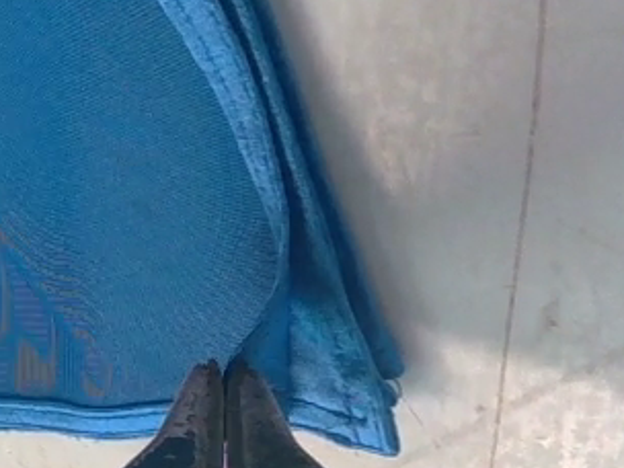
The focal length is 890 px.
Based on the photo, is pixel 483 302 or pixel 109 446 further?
pixel 109 446

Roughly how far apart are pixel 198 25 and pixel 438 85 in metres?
0.037

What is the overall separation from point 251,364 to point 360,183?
0.040 m

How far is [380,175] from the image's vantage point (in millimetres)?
136

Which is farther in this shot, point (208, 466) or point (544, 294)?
point (544, 294)

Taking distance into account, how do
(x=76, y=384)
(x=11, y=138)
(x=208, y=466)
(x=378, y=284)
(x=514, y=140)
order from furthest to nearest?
(x=76, y=384) → (x=11, y=138) → (x=378, y=284) → (x=514, y=140) → (x=208, y=466)

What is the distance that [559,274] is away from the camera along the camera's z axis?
128 millimetres

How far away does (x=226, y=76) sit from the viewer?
0.135 meters

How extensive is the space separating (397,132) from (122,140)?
0.175 ft

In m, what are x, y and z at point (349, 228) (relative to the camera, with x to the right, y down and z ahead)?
(0.006, -0.001, 0.144)

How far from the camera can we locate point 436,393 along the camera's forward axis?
0.498ft

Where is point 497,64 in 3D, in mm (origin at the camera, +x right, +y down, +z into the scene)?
(24, -22, 118)

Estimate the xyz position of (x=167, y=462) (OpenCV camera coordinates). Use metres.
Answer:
(-0.017, 0.026, 0.098)

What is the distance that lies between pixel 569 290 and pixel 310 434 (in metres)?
0.067

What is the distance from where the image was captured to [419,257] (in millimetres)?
140

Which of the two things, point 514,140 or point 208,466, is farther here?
point 514,140

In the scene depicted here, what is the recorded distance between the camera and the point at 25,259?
0.630 ft

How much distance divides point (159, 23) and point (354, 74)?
0.111 ft

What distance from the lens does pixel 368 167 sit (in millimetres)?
136

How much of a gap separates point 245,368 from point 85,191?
0.165 ft

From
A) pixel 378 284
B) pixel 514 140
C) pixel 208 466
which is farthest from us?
pixel 378 284

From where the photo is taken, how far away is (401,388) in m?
0.155

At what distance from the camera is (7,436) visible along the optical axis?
0.250m
